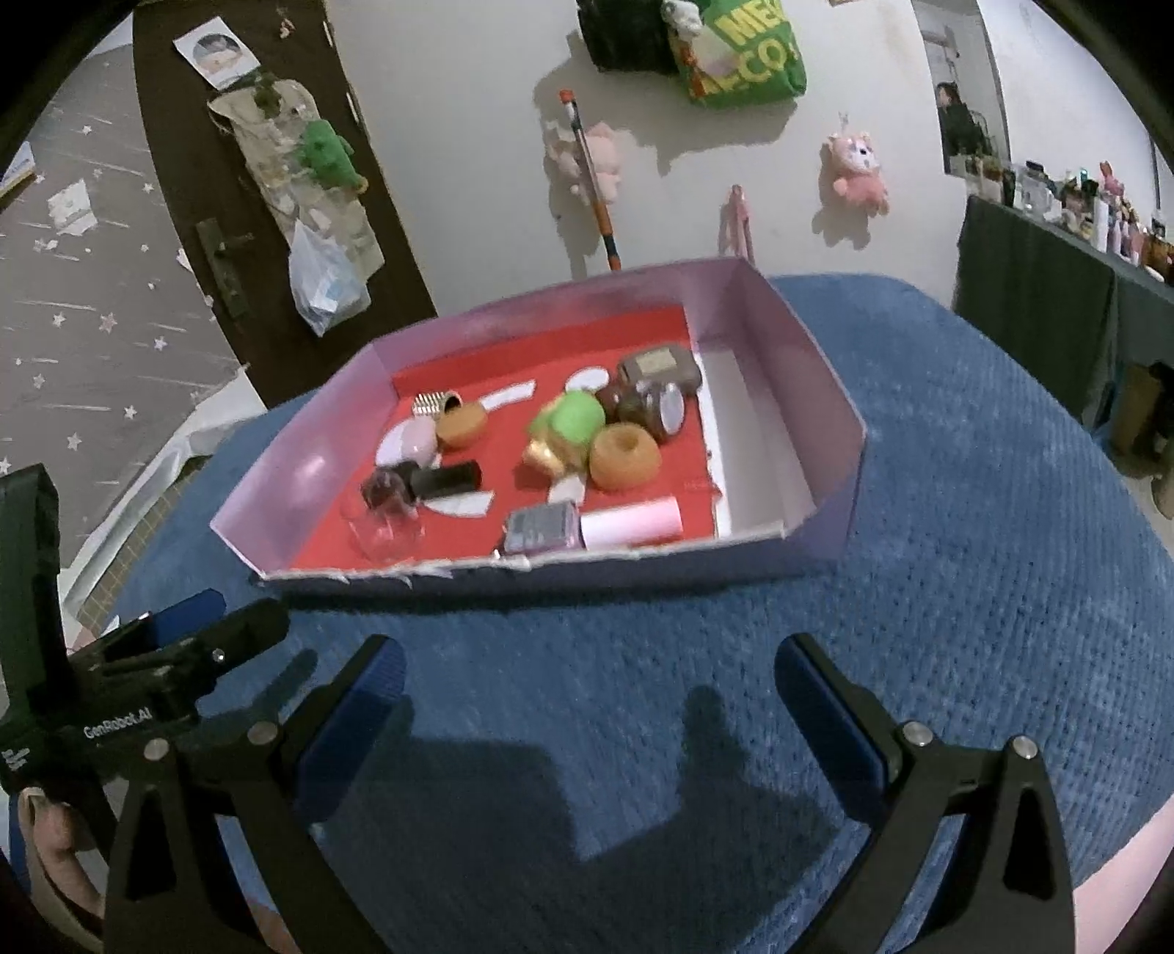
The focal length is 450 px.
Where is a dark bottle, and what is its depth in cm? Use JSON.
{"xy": [434, 481], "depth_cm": 25.1}
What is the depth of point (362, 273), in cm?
104.2
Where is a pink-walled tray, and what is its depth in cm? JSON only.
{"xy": [830, 412], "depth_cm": 14.7}
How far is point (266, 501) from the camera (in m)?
0.23
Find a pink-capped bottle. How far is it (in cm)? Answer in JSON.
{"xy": [588, 525], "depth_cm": 18.5}
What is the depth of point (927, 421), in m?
0.20
